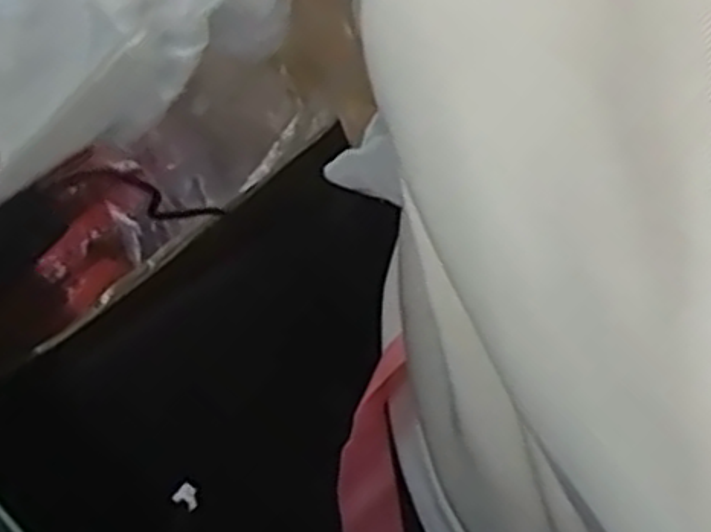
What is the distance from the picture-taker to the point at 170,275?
23.43 inches

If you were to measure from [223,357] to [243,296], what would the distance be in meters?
0.035

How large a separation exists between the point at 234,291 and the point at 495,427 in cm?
28.7

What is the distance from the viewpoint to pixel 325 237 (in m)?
0.566

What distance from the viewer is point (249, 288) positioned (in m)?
0.558

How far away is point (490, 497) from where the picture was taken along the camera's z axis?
0.307m

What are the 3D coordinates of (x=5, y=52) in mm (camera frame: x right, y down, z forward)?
(-84, -51, 233)

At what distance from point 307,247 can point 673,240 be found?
40.3 centimetres

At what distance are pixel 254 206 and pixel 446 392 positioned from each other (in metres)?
0.322

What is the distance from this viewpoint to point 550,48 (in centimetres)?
19.2

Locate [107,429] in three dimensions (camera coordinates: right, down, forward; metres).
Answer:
(-0.129, 0.084, 0.527)

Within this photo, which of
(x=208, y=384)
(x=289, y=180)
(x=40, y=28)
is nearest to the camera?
(x=40, y=28)

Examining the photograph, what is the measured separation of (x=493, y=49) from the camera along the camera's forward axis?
210 millimetres

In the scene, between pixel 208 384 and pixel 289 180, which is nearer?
pixel 208 384

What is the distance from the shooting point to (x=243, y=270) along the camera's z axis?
22.27 inches

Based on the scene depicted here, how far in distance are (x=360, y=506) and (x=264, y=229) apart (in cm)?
18.7

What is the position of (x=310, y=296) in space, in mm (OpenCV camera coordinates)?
(-26, 17, 565)

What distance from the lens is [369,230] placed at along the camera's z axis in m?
0.571

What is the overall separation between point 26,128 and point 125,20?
0.149 ft

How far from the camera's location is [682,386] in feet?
0.581

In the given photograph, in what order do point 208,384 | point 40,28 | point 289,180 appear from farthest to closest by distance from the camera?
point 289,180
point 208,384
point 40,28
